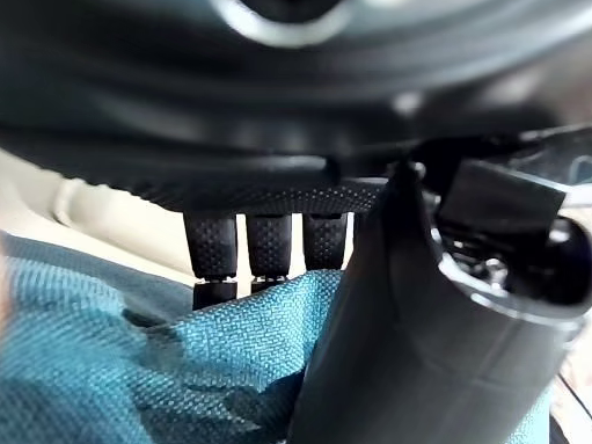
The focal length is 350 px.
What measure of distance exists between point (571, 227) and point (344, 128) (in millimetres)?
46

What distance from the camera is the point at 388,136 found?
0.060 m

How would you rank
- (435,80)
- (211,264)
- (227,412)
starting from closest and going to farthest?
1. (435,80)
2. (227,412)
3. (211,264)

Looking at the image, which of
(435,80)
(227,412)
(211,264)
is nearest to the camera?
(435,80)

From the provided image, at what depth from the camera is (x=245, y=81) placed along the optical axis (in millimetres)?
54

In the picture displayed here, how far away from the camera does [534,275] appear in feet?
0.200

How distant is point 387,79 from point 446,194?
2.4cm

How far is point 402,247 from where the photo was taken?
0.062 m

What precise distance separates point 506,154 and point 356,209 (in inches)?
1.53

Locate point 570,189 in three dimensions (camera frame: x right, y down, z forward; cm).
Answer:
(4.9, -0.6, 6.1)

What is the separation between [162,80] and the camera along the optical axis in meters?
0.053

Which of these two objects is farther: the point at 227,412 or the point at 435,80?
the point at 227,412

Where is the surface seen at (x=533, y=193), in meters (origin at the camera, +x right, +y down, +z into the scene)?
(0.042, -0.005, 0.061)

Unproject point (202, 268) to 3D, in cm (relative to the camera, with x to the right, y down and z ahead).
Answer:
(-3.5, 1.8, 13.3)

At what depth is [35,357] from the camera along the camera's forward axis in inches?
3.58

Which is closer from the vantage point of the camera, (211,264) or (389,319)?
(389,319)

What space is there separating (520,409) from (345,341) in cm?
3.5

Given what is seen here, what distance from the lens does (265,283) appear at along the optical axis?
143 mm

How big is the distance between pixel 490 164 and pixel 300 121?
33 millimetres

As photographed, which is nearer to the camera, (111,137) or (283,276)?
(111,137)

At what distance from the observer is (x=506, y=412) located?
6.1 cm

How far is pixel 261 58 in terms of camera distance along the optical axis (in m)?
0.052
